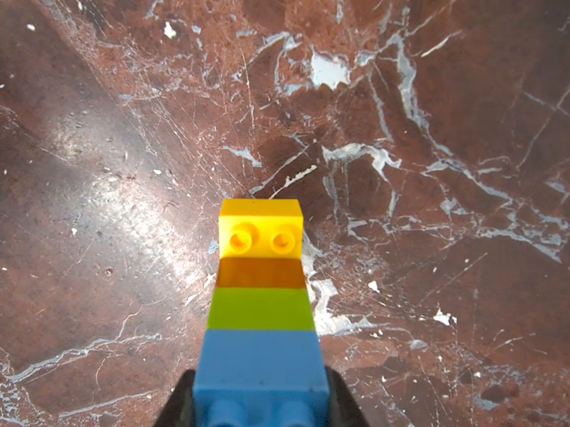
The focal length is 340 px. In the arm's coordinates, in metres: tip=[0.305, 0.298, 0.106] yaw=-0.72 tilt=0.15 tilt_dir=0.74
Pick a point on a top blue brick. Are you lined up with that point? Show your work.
Top blue brick: pixel (259, 357)
Spot straight below the gripper: (260, 384)
Error right in the image ≈ 0.000 m
Error up in the image ≈ 0.012 m
Image right, in the arm's axes = (cos(yaw), sin(yaw)) = (cos(-0.72), sin(-0.72)) = (0.752, -0.659)
Image up, in the arm's axes = (-sin(yaw), cos(yaw)) = (0.659, 0.752)
Move = error right × image right + error up × image up = 0.000 × (0.752, -0.659) + 0.012 × (0.659, 0.752) = (0.008, 0.009) m
New position = tip + move = (0.305, 0.298) + (0.008, 0.009) = (0.313, 0.307) m
Distance to move = √(0.008² + 0.009²) = 0.012 m
Lined up (within 0.02 m)? 0.012 < 0.02, so yes
